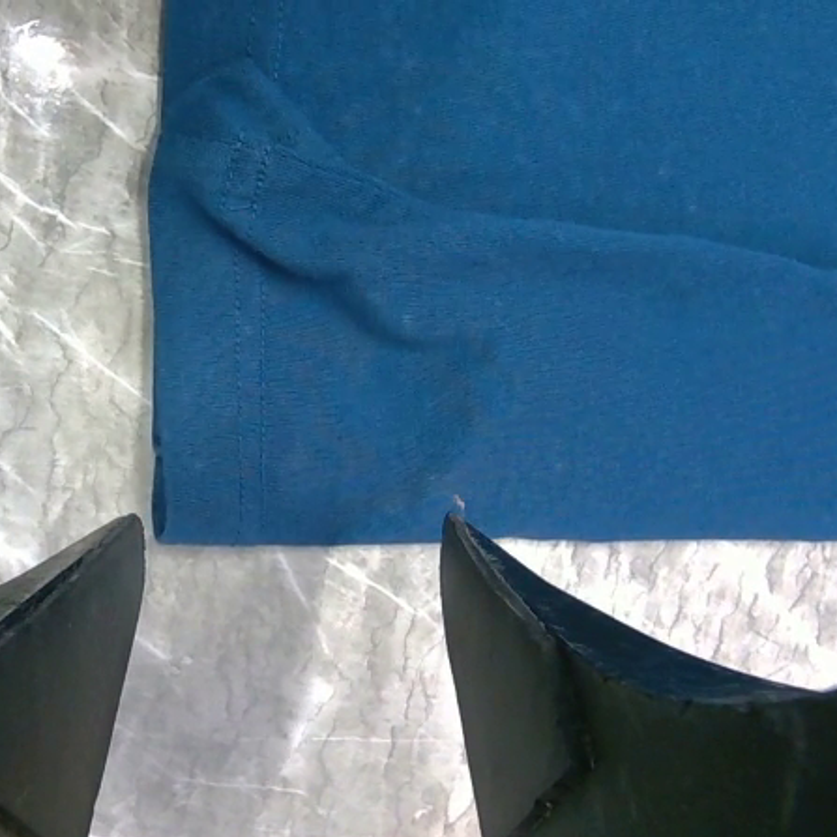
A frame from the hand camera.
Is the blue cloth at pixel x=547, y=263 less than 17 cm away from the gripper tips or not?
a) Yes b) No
a)
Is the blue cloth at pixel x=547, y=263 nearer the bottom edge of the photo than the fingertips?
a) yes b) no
b)
